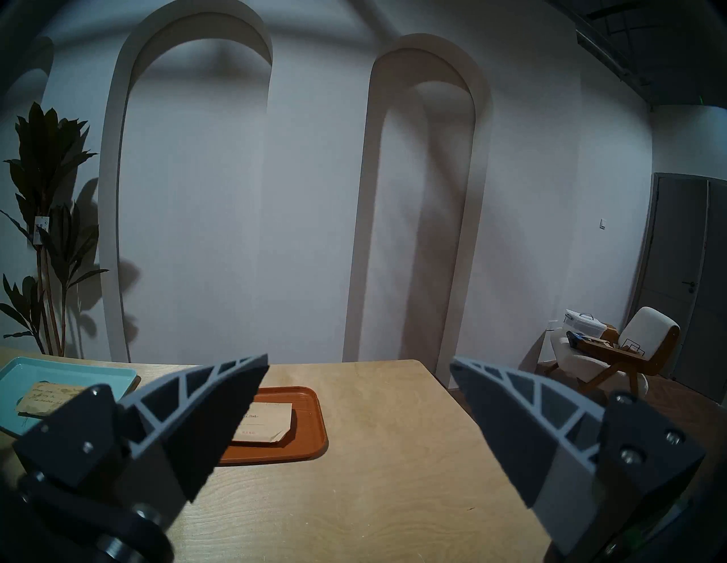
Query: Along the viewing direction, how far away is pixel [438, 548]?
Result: 0.26m
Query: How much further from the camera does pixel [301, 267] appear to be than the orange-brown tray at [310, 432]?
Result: 1.05m
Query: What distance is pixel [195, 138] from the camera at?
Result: 1.34m
